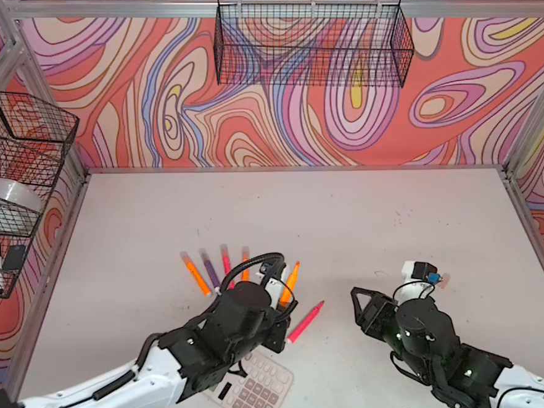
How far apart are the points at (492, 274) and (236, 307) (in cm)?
70.0
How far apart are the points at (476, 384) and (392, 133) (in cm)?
76.0
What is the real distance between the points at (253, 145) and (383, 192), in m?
0.37
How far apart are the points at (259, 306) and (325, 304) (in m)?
0.40
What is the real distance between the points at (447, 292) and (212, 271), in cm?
52.7
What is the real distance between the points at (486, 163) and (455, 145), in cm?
13.1
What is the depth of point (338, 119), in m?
1.18
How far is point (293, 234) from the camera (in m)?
1.10
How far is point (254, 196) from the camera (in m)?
1.18
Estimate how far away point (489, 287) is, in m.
1.02
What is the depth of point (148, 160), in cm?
124.9
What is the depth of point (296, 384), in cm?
86.2
